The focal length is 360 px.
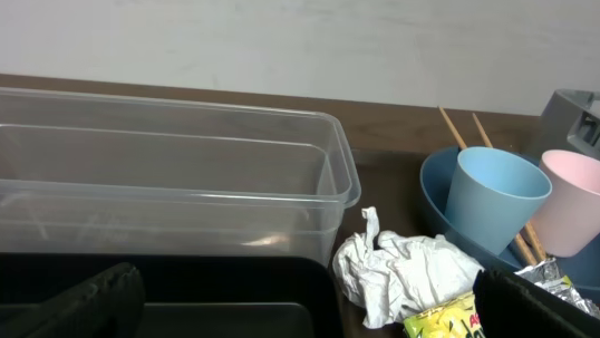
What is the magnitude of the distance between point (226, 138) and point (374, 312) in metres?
0.197

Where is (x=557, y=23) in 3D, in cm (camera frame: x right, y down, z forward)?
(42.0, -23.7, 56.6)

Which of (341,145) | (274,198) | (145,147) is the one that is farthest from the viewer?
(145,147)

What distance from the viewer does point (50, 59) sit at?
0.550m

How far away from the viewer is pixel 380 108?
60.6 centimetres

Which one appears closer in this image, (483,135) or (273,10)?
(483,135)

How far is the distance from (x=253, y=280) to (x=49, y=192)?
14.1 cm

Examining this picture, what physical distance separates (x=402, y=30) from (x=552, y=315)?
1.832 ft

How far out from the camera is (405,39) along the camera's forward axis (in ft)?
1.858

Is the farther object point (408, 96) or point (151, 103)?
point (408, 96)

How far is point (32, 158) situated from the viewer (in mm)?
337

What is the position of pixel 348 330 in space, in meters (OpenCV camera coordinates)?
(0.035, 0.115, 0.260)

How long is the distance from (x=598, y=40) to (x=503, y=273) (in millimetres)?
714

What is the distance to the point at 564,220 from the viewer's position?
1.031ft

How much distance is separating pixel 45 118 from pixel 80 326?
0.305 metres

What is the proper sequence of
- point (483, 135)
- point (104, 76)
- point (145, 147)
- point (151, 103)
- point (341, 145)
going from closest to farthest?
point (341, 145) → point (151, 103) → point (145, 147) → point (483, 135) → point (104, 76)

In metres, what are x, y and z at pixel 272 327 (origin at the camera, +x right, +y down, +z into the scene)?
(-0.019, 0.112, 0.259)

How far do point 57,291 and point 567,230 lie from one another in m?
0.412

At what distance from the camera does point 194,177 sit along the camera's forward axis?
1.187ft

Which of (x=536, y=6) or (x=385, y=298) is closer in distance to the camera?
(x=385, y=298)

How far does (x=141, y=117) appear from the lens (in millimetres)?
324

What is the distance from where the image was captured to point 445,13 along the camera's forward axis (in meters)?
0.547

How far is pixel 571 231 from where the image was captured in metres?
0.318
